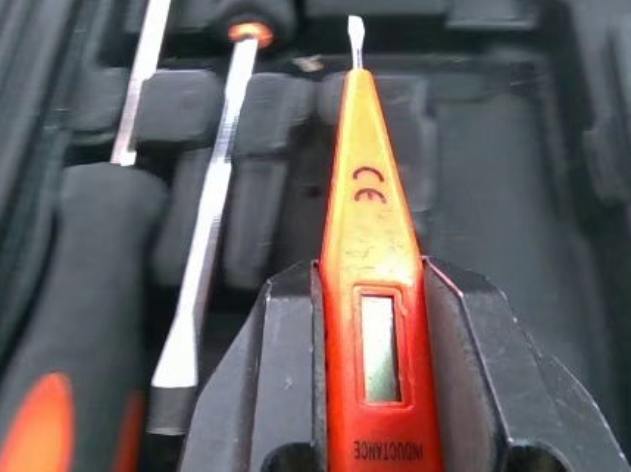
Prompt: What's the z-distance of point (547, 313) from the camera?
a: 4.9 cm
b: 7.5 cm
c: 3.2 cm
d: 11.4 cm
Response: d

Prompt: What's the z-distance of point (453, 25) from the camera?
a: 14.0 cm
b: 29.5 cm
c: 62.2 cm
Response: a

Prompt: What's the z-distance of point (293, 149) from the camera?
a: 7.5 cm
b: 12.3 cm
Response: b

